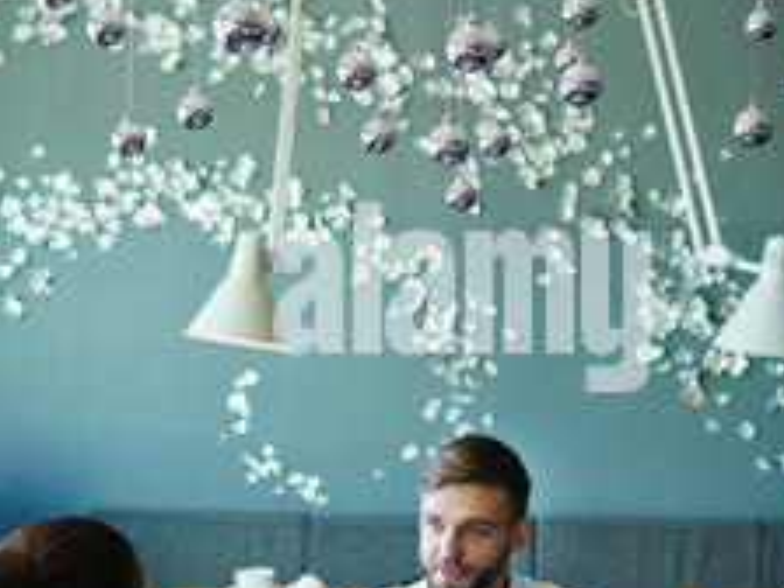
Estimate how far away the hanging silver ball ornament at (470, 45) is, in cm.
259.0
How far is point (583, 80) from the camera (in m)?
2.900
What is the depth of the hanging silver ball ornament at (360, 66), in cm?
291.9
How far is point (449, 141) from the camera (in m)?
3.151
